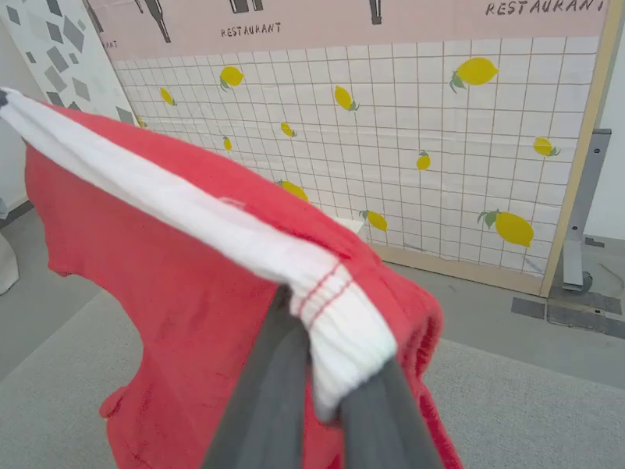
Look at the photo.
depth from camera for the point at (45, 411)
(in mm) 548
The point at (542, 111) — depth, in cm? 68.8
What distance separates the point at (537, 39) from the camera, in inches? 24.6
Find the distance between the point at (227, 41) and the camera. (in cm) 91.9
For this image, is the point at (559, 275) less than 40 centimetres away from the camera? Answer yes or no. No
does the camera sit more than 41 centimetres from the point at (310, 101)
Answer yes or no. Yes
